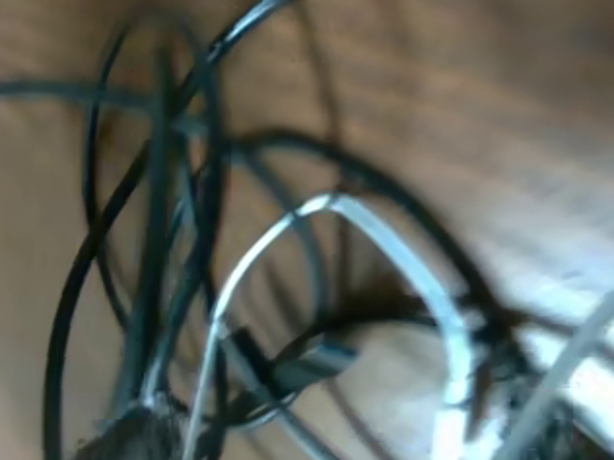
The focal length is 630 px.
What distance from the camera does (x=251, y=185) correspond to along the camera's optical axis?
0.650 feet

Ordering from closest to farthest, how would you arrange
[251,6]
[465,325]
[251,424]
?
[465,325] → [251,6] → [251,424]

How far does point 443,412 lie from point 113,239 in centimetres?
14.6

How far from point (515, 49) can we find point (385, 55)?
3.4cm

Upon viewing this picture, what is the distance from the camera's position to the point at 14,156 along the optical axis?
28.5cm

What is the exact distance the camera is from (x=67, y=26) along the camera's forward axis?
0.240m

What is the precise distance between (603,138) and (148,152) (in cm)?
14.8

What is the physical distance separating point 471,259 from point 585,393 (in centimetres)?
4.1

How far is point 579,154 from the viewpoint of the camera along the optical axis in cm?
13.6

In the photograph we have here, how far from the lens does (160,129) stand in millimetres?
210

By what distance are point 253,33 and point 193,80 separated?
30mm

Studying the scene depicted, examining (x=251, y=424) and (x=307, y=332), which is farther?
(x=251, y=424)

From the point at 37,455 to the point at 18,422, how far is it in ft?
0.070

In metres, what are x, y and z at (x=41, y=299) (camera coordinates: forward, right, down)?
(0.299, -0.125, 0.033)

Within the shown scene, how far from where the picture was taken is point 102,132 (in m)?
0.241

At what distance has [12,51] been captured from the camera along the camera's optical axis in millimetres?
267

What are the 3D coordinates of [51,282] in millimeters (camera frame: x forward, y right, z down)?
(289, -116, 24)

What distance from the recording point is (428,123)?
0.513ft

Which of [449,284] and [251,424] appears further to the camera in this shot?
[251,424]

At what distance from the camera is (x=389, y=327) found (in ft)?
0.582

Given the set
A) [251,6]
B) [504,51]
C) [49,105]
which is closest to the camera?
[504,51]

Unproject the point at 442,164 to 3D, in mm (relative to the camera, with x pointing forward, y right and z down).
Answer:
(157, 34, -16)

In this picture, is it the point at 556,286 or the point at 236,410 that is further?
the point at 236,410
